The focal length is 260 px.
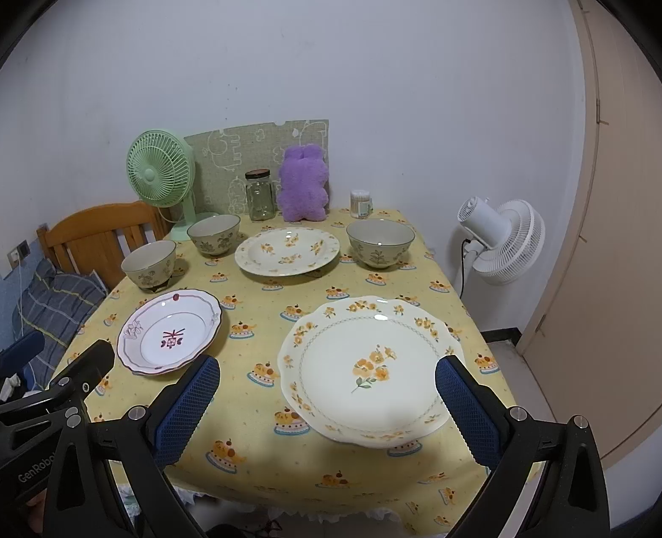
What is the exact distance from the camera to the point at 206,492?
6.21 inches

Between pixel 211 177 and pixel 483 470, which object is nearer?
pixel 483 470

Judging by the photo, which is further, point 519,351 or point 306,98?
point 519,351

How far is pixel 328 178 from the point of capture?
761 millimetres

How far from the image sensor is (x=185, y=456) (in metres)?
0.188

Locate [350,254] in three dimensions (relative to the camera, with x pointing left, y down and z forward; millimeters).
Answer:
(-40, -30, 543)

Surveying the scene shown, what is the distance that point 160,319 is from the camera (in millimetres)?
357

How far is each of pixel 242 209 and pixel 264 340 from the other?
573 millimetres

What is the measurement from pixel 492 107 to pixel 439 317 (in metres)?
0.760

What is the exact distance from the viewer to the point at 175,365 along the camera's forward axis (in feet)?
0.838

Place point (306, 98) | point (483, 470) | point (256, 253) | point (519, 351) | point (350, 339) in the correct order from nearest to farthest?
point (483, 470) → point (350, 339) → point (256, 253) → point (306, 98) → point (519, 351)

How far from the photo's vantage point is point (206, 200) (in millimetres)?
770

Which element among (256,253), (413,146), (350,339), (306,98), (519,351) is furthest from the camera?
(519,351)

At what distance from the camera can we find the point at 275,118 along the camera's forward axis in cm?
65.7

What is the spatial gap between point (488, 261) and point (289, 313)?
0.613 m

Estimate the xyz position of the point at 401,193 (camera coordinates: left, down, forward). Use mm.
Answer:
(-224, -240, 787)

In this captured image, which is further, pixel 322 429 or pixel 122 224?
pixel 122 224

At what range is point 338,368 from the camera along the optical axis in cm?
29.5

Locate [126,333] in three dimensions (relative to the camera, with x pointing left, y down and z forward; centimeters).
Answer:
(31.0, 9.3, 29.8)

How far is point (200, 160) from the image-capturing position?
2.300 ft

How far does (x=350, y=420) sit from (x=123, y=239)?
41.65 inches

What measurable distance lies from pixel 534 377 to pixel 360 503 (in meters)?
1.348

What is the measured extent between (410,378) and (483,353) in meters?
0.122
